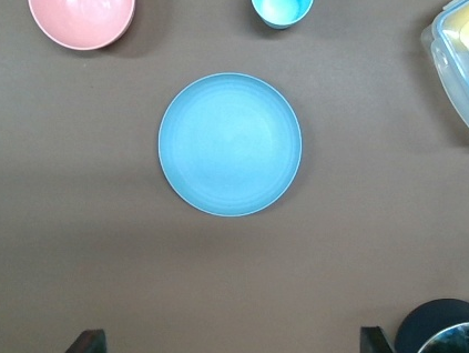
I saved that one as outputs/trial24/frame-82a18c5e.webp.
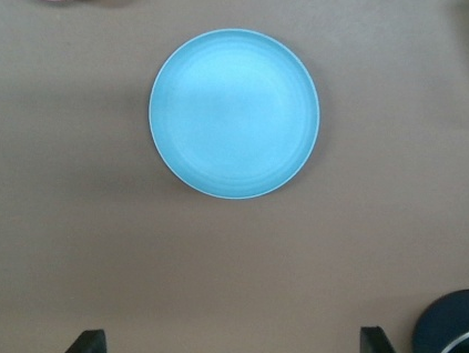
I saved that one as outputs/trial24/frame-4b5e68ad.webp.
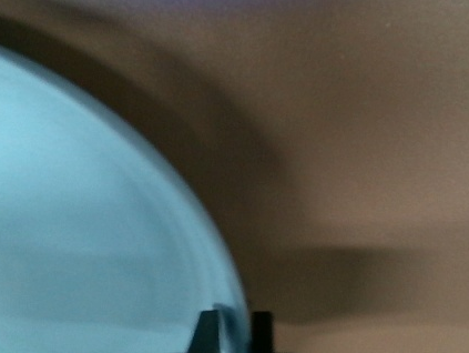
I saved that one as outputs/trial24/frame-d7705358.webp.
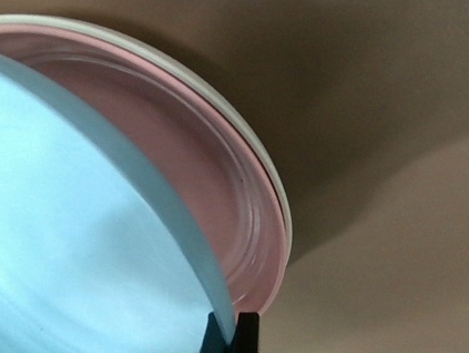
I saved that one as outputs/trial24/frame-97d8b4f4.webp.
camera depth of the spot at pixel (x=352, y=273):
0.250 meters
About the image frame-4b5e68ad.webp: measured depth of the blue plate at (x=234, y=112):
0.525 meters
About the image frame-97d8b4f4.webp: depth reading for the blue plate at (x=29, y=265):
0.199 meters
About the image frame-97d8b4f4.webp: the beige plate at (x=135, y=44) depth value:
0.165 meters
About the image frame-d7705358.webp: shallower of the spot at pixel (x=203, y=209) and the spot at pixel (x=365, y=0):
the spot at pixel (x=365, y=0)
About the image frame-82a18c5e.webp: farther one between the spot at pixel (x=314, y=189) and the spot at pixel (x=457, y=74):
the spot at pixel (x=314, y=189)
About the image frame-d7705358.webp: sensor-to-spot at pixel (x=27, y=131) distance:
0.135 meters
